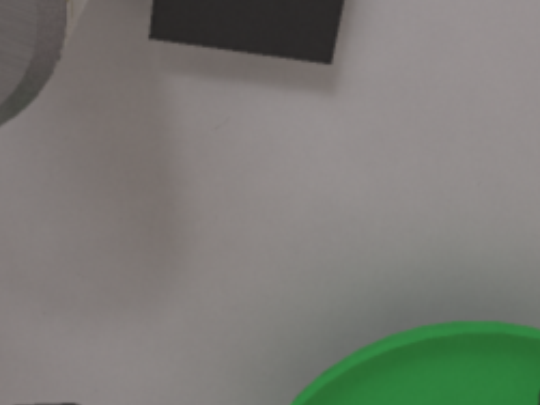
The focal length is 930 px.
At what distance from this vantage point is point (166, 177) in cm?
32.3

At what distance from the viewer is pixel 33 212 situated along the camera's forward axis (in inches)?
12.90

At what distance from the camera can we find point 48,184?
0.32 metres

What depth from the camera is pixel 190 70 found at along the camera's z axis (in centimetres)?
30.3

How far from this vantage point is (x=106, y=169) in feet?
1.05

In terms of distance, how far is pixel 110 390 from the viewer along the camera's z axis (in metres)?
0.37
